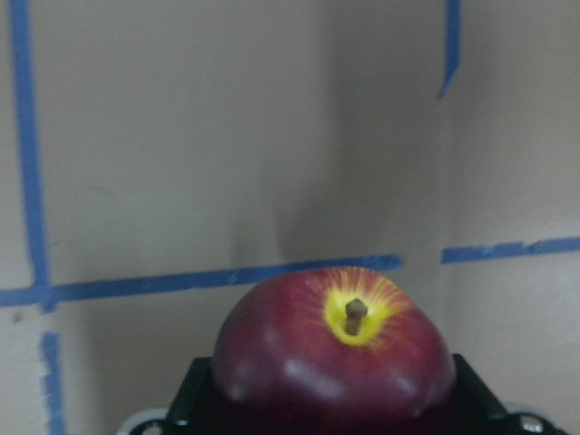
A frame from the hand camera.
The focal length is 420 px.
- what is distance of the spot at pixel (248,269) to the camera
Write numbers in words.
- twenty-six centimetres
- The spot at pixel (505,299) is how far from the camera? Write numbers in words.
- thirty centimetres
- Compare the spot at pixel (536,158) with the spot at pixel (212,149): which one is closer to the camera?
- the spot at pixel (212,149)
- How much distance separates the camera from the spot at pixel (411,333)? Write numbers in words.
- fifteen centimetres
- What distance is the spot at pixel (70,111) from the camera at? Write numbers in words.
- twenty-three centimetres
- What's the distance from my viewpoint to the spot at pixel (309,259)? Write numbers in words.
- twenty-seven centimetres
